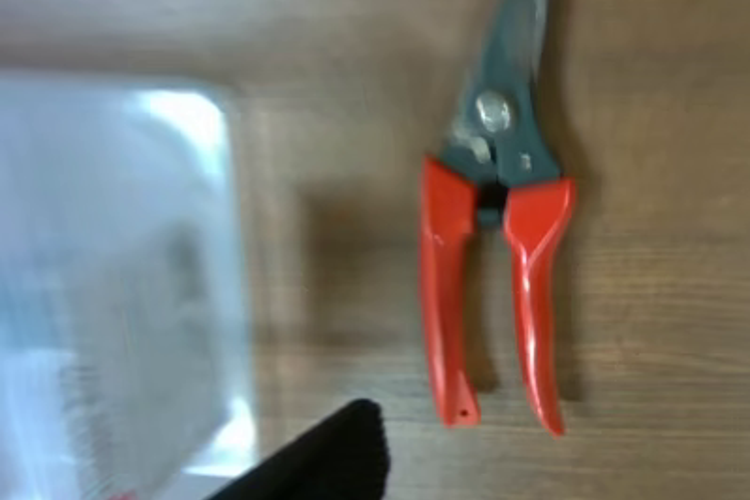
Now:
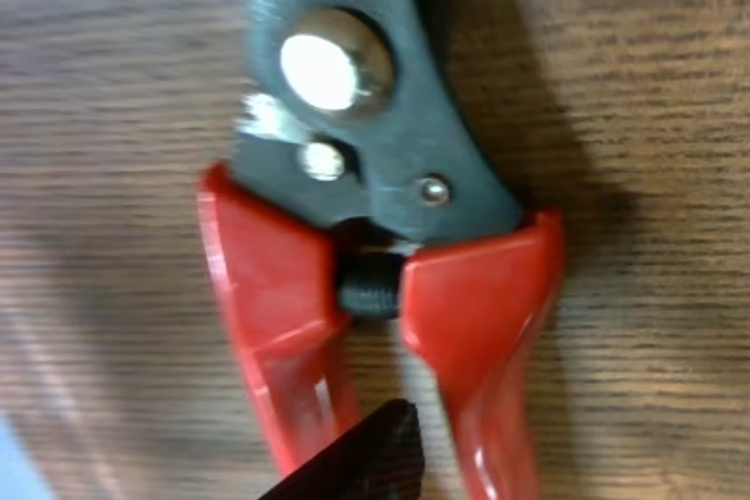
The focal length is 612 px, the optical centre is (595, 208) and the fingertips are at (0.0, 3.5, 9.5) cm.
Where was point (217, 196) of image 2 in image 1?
[428, 163]
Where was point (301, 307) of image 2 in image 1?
[459, 214]
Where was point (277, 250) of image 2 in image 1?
[452, 189]
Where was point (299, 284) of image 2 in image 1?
[460, 205]
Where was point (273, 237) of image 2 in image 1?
[452, 183]
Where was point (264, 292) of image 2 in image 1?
[444, 206]
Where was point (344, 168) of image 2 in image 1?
[490, 158]
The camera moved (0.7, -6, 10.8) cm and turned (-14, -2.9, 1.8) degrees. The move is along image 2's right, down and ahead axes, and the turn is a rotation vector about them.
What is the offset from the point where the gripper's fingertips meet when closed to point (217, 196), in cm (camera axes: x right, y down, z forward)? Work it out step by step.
Match in image 1: (428, 163)
Lens distortion: small
Without the rotation = (428, 163) rotated by (14, 2.9, -1.8) degrees = (450, 13)
Disparity in x = 450 - 217 = 233 px
Pixels from centre = 450 - 595 = -145 px
Depth = (focal length * move right - pixels from centre * move ahead) / disparity = (612 * 0.7 - (-145) * 10.8) / 233 = (428.4 - (-1566)) / 233 = 1994.4 / 233 = 8.6 cm
Right of the camera = (x - centre x) * depth / focal length = (217 - 595) * 8.6 / 612 = -5.3 cm
Down from the camera = (y - centre y) * depth / focal length = (196 - 208) * 8.6 / 612 = -0.2 cm
From the fingertips = (right, down, depth) - fingertips = (-5.3, -0.2, 8.6) - (0.0, 3.5, 9.5) = (-5.3, -3.7, -0.9) cm
Is that point where the fingertips would close? no
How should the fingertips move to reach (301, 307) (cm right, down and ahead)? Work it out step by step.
Match in image 1: (459, 214)
Lens distortion: small
Without the rotation = (459, 214) rotated by (14, 2.9, -1.8) degrees = (486, 66)
Disparity in y = 66 - 307 = -241 px
Pixels from centre = 66 - 208 = -142 px
Depth = (focal length * move down - pixels from centre * move ahead) / disparity = (612 * (-6) - (-142) * 10.8) / (-241) = (-3672 - (-1533.6)) / (-241) = -2138.4 / (-241) = 8.9 cm
Right of the camera = (x - centre x) * depth / focal length = (301 - 595) * 8.9 / 612 = -4.3 cm
Down from the camera = (y - centre y) * depth / focal length = (307 - 208) * 8.9 / 612 = 1.4 cm
From the fingertips = (right, down, depth) - fingertips = (-4.3, 1.4, 8.9) - (0.0, 3.5, 9.5) = (-4.3, -2.1, -0.6) cm
Is that point where the fingertips would close? no
